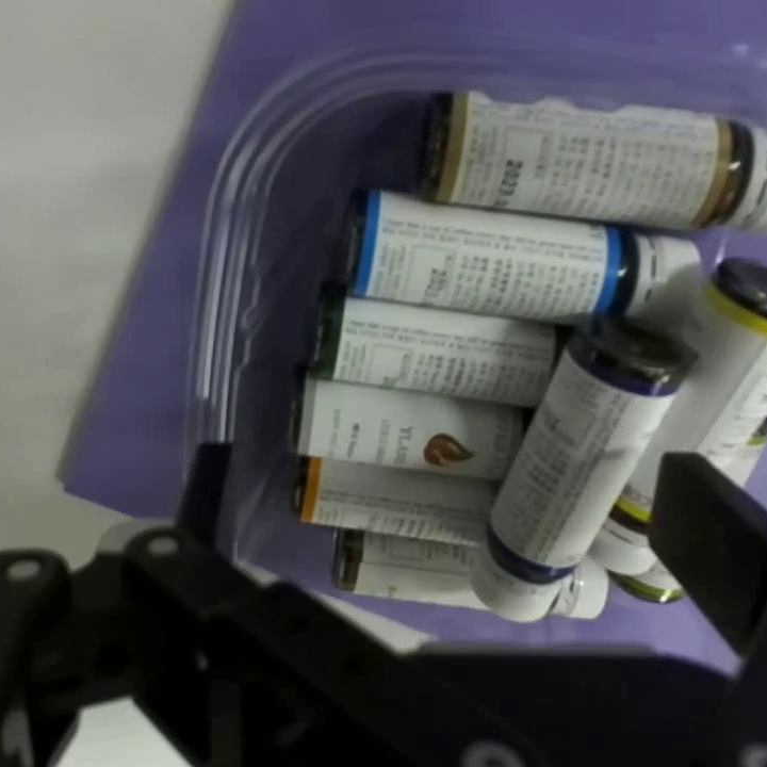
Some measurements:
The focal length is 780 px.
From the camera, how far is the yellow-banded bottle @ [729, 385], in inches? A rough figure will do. Close to 6 inches.
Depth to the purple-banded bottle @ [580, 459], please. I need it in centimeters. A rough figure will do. The camera is 17 centimeters from the purple-banded bottle @ [580, 459].
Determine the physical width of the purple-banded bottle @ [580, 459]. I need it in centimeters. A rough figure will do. About 2 centimeters across.
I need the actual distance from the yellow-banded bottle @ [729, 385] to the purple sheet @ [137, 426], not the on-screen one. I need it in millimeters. The distance is about 157 millimeters.
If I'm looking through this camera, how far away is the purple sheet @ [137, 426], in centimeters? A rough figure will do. Looks like 24 centimeters.
